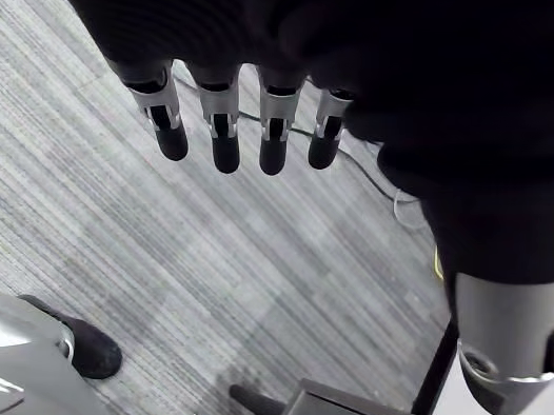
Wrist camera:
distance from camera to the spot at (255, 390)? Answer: ~62.3 centimeters
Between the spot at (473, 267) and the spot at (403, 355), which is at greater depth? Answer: the spot at (403, 355)
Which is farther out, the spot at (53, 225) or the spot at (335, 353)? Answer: the spot at (335, 353)
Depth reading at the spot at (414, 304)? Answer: ~85.1 centimeters
